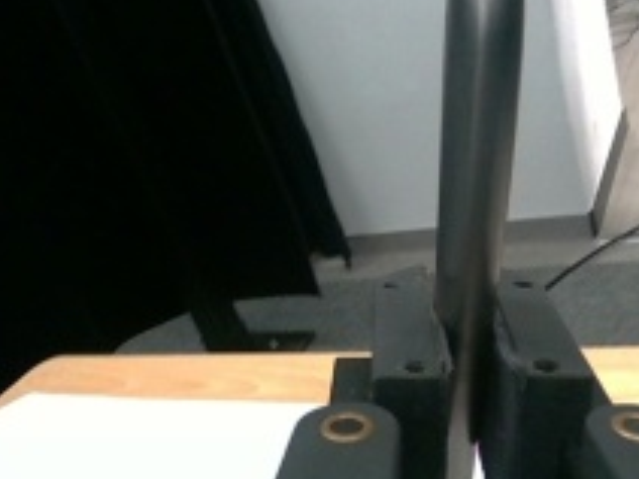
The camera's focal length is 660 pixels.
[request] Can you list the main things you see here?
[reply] gripper jaws, metal rod, table, white sheet, black curtain, wall, cable
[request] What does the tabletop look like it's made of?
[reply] light-coloured wood
[request] How far into the scene is pixel (246,253), counting from the camera? (in feet) Round it. Digits only.
[reply] 5
[request] does the point near (480,104) exceed 0.4 ft in distance from the camera
(yes/no)
[reply] no
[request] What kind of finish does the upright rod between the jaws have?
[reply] smooth, shiny grey metal
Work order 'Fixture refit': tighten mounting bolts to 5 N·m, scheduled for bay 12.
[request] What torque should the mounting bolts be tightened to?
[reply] 5 N·m
[request] How far is pixel (10,298) from me, looking through this camera? (in feet) Round it. Digits only.
[reply] 5
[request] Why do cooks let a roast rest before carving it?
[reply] Resting helps the meat hold on to its juices when it is cut.
